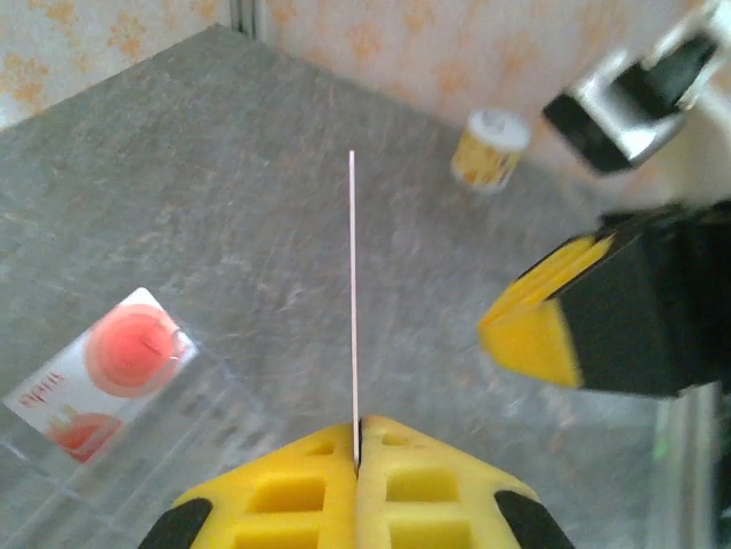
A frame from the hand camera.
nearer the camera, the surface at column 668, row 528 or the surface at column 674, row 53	surface at column 674, row 53
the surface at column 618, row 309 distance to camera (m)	0.16
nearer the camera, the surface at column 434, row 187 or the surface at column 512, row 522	surface at column 512, row 522
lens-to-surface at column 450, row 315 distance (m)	0.42
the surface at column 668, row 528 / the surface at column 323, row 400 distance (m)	0.27
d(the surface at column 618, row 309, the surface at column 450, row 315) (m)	0.26
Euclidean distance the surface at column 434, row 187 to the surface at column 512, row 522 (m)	0.50
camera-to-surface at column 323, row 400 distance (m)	0.35
